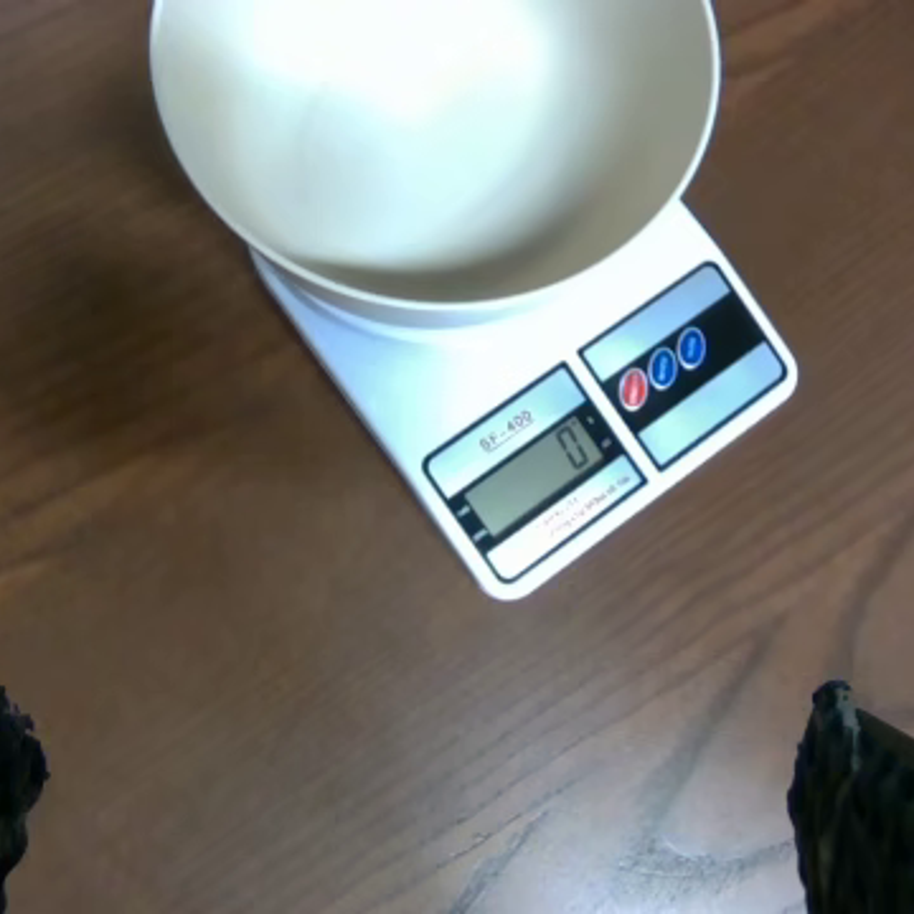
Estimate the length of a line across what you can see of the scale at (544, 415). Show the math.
Physical size ≈ 15.0 cm
Edge pixels: (376, 436), (687, 212)
Size in pixels = √((687 − 376)² + (436 − 212)²) = 383 px
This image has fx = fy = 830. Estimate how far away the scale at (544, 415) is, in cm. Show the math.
Depth = focal length × physical size / size in pixels = 830 × 15.0 / 383 = 32.5 cm
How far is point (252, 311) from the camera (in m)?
0.327
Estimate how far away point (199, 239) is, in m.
0.332
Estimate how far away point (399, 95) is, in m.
0.305
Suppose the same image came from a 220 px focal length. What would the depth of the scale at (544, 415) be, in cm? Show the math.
Depth = focal length × physical size / size in pixels = 220 × 15.0 / 383 = 8.6 cm
